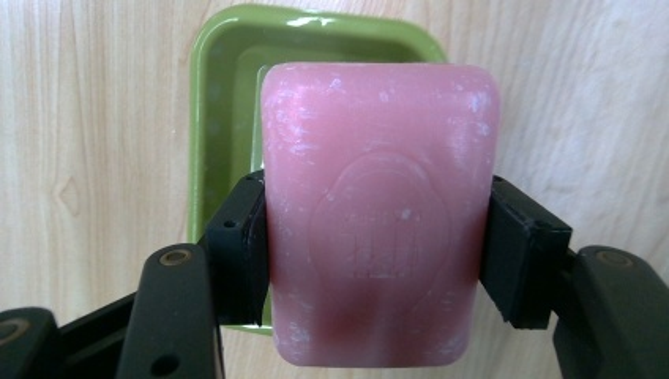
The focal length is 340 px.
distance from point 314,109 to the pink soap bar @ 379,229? 2.8 centimeters
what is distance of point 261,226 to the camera 7.7 centimeters
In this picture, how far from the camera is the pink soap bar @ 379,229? 7.3 centimeters
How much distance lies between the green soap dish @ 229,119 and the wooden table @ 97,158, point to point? 8.3 centimeters
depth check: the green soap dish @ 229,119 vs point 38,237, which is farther Point 38,237
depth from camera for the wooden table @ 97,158 17.2 centimeters
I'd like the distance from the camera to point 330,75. 6.7 centimeters
